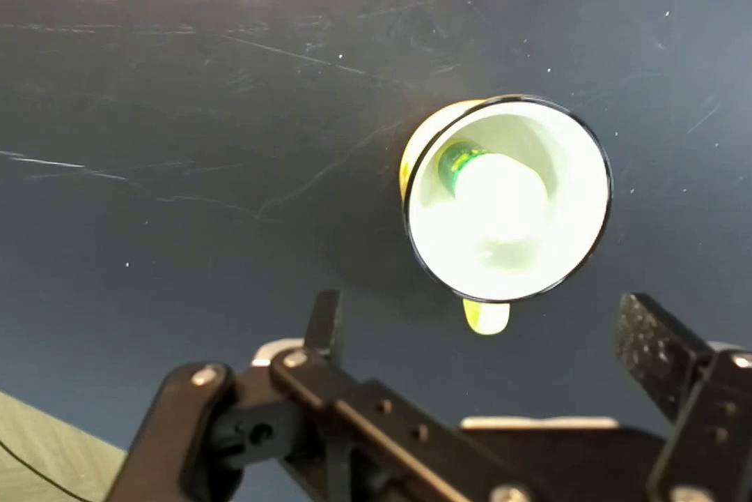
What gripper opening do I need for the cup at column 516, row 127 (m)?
Maybe 0.094 m.

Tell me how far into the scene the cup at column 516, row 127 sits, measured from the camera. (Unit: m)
Somewhere near 0.248 m.

